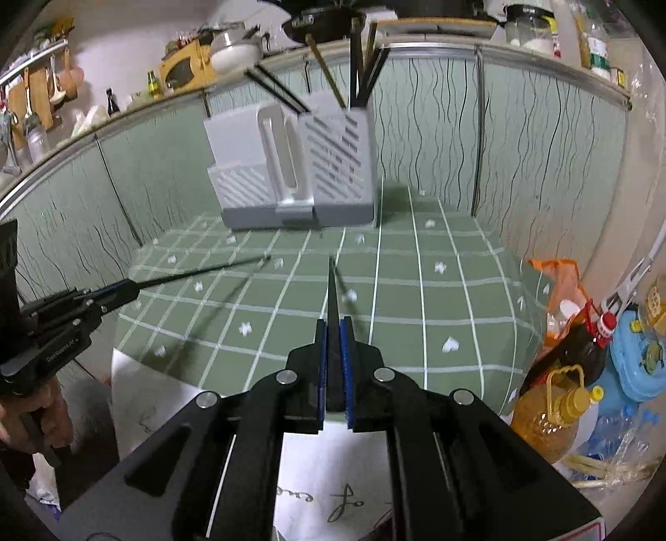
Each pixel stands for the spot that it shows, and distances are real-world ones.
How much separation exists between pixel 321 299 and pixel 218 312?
117mm

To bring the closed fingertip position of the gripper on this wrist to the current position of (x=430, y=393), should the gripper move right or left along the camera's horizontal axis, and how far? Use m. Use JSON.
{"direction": "right", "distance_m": 0.033}

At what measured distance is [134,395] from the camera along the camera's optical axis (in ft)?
0.589

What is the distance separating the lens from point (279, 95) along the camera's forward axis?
0.233m

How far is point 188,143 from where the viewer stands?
0.745 metres

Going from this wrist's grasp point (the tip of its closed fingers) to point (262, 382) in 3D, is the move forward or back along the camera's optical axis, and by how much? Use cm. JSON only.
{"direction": "back", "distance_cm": 5.4}

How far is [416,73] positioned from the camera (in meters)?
0.447

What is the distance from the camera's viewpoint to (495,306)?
0.705ft

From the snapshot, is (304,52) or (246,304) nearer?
(246,304)

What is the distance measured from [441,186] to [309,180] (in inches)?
17.48

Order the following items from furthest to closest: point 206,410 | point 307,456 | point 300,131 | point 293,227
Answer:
point 293,227 → point 300,131 → point 307,456 → point 206,410

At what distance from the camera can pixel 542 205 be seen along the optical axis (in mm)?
472

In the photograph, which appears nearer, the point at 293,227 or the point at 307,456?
the point at 307,456

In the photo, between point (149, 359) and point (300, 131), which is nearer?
point (149, 359)

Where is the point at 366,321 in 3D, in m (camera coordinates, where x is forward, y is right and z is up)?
(0.232, 0.033, -0.051)

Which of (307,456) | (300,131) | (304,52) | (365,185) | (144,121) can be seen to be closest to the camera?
(307,456)

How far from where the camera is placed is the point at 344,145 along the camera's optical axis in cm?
27.6

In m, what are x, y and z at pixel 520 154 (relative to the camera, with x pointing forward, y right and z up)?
(0.434, 0.447, 0.262)

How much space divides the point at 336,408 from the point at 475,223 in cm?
34.0

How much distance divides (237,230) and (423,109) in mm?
503

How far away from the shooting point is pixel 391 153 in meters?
0.619

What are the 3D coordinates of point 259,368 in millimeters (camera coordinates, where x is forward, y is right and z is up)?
(206, -62, -90)

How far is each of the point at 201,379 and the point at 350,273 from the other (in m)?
0.192

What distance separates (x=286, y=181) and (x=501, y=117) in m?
0.504

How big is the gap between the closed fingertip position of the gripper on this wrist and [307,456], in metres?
0.100

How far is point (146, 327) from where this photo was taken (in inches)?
10.03

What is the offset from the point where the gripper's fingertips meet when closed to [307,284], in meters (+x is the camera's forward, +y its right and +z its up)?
(0.149, -0.026, 0.017)
